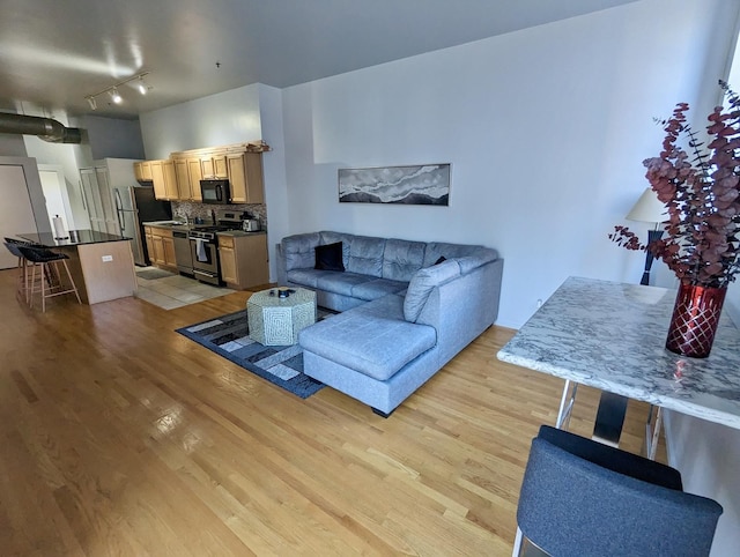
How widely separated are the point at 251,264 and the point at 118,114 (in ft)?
16.4

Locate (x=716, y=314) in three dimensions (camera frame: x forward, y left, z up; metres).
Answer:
(1.03, -1.03, -0.11)

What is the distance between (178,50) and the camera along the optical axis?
374 cm

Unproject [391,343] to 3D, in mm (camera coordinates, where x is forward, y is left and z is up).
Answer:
(2377, -148, -451)

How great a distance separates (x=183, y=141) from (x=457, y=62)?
5144 millimetres

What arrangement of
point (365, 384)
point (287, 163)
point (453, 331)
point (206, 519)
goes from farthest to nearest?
point (287, 163)
point (453, 331)
point (365, 384)
point (206, 519)

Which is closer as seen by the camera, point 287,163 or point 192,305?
point 192,305

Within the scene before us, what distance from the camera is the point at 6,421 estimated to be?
232 cm

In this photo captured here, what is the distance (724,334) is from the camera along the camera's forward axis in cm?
125

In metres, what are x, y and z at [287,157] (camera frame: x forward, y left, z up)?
(5.48, 1.32, 1.92)

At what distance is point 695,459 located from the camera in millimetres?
1506

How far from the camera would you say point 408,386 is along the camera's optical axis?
96.7 inches

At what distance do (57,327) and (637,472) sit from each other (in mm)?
5246

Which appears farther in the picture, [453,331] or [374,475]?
[453,331]

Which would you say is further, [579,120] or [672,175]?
[579,120]

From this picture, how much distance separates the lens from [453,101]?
3.72m

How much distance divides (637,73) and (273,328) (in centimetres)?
382

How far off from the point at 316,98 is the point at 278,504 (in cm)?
485

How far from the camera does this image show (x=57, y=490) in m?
1.79

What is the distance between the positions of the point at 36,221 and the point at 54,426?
7517 mm

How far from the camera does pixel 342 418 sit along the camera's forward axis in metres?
2.36

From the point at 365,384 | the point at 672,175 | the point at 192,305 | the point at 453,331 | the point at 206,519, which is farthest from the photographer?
the point at 192,305

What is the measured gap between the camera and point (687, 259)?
103cm
